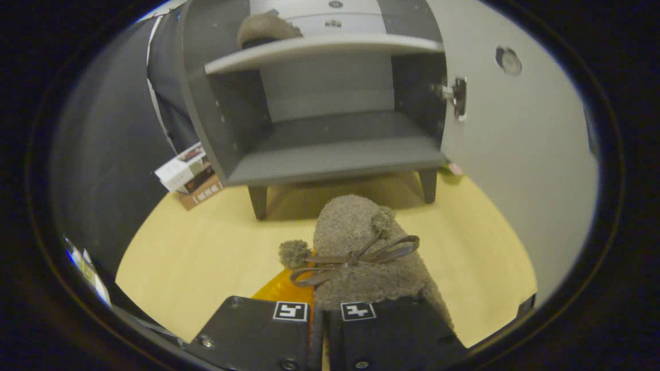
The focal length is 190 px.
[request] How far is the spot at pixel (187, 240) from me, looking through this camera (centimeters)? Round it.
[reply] 31cm
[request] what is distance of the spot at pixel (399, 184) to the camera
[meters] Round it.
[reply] 0.44m
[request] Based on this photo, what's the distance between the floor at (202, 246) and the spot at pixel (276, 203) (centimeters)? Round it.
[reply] 20cm
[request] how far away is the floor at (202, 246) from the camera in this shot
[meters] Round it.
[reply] 0.30m
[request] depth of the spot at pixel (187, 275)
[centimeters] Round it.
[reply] 23cm
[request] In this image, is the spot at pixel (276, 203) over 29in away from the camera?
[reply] nope
